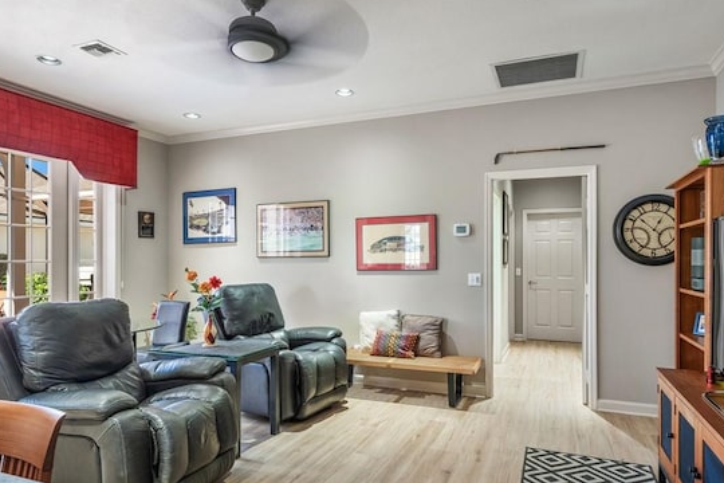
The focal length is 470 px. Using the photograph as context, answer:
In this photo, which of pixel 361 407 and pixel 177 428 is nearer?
pixel 177 428

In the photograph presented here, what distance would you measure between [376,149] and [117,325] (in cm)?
291

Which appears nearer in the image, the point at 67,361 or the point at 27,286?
the point at 67,361

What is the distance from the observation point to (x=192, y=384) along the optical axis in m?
2.70

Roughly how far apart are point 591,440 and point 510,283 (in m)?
4.16

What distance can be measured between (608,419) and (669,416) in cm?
127

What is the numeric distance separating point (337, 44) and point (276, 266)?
262cm

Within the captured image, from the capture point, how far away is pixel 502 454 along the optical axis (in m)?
3.06

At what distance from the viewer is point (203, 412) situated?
2.40 m

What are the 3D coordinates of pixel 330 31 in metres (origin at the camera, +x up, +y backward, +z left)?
(1.32, -2.98, 0.20)

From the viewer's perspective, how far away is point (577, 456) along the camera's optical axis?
9.84 ft

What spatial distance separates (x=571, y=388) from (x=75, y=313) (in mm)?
4312

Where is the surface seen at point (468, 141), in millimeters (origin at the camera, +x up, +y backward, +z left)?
(921, -4378, -986)

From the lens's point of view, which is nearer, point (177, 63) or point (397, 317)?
point (177, 63)

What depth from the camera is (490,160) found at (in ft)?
14.1

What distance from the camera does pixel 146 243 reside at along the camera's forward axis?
5309mm

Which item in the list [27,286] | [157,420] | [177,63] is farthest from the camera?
[27,286]

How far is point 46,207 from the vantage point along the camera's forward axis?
4.29 metres

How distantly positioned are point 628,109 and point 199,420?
3923mm

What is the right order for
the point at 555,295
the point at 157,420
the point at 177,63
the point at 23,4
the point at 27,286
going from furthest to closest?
the point at 555,295
the point at 27,286
the point at 177,63
the point at 23,4
the point at 157,420

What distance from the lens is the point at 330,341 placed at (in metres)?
4.22

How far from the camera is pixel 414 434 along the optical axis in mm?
3410

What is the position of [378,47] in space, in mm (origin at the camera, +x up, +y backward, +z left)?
(1323, -3249, -114)
